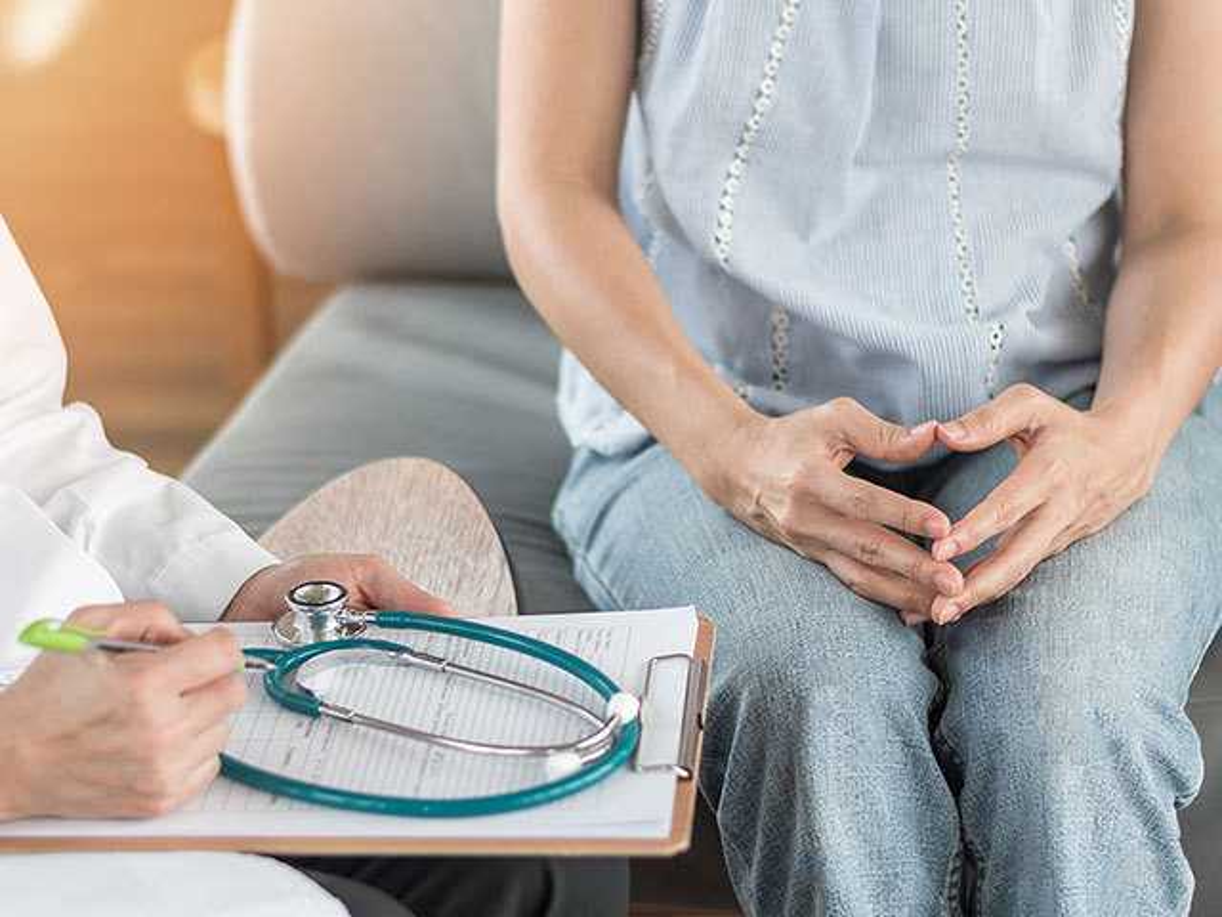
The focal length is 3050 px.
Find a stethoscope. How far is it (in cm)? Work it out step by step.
Pixel: (344, 635)
Edge pixels: (249, 665), (634, 746)
Apparent size = √((634 - 249)² + (746 - 665)²) = 393 px
Actual size ≈ 22.9 cm
Distance = focal length · actual size / apparent size = 3050 · 22.9 / 393 = 177.7 cm
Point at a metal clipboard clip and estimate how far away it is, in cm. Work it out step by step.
Pixel: (686, 725)
Edge pixels: (671, 772), (686, 654)
Apparent size = √((686 - 671)² + (772 - 654)²) = 119 px
Actual size ≈ 6.8 cm
Distance = focal length · actual size / apparent size = 3050 · 6.8 / 119 = 174.3 cm
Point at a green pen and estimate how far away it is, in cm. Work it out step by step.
Pixel: (98, 640)
Edge pixels: (21, 631), (273, 665)
Apparent size = √((273 - 21)² + (665 - 631)²) = 254 px
Actual size ≈ 13.8 cm
Distance = focal length · actual size / apparent size = 3050 · 13.8 / 254 = 165.7 cm
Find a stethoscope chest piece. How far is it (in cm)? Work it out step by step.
Pixel: (317, 616)
Edge pixels: (272, 625), (361, 618)
Apparent size = √((361 - 272)² + (625 - 618)²) = 89 px
Actual size ≈ 5.4 cm
Distance = focal length · actual size / apparent size = 3050 · 5.4 / 89 = 185.1 cm
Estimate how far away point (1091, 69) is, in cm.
221.8
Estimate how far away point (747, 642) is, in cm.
202.5
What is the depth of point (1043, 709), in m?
1.963
